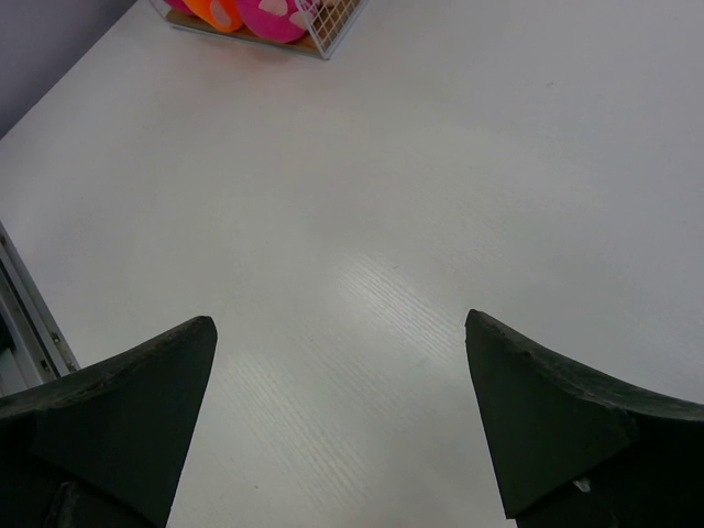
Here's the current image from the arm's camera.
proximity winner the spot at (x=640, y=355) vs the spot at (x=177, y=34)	The spot at (x=640, y=355).
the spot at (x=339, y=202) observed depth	414 millimetres.
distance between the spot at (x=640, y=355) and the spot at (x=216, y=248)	376 millimetres.
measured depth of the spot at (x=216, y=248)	443 millimetres.
